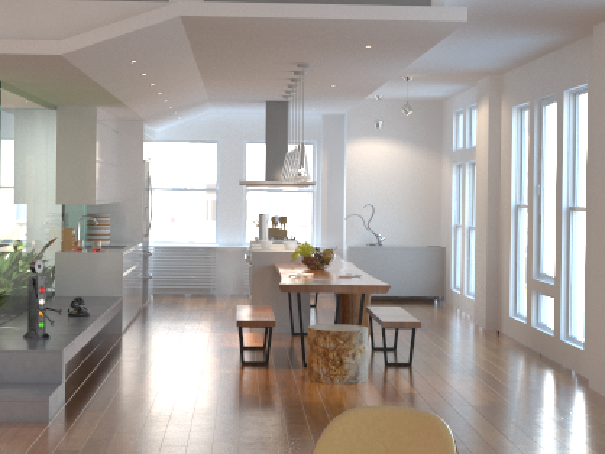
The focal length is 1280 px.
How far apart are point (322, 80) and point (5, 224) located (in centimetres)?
370

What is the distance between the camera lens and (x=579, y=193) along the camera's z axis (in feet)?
35.5

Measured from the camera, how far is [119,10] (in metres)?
8.08

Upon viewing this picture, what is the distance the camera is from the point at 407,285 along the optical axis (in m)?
17.1

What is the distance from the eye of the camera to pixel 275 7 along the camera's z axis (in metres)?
7.99

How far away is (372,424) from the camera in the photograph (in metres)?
4.16

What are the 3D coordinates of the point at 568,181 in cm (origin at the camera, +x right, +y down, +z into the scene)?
(226, -39, 1094)

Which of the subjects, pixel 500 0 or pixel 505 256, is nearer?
pixel 500 0

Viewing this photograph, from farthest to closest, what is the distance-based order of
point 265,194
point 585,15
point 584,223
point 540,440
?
point 265,194
point 584,223
point 585,15
point 540,440

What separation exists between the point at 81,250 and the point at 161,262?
186 inches

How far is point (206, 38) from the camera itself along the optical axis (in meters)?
9.13

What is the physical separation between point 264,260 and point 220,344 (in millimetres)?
1375

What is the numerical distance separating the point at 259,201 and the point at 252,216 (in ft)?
0.75

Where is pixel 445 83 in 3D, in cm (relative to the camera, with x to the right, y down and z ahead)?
(163, -164, 1462)

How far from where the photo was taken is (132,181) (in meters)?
15.3

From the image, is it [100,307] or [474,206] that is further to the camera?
[474,206]

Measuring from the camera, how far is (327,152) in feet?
58.7

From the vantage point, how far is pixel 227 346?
1191 centimetres

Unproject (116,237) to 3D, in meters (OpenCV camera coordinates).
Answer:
(-2.21, 0.13, 15.28)

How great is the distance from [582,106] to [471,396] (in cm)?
299

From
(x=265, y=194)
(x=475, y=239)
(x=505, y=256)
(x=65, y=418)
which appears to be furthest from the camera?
(x=265, y=194)

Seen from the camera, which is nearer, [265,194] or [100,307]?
[100,307]

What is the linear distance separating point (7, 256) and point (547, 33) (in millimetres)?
4622
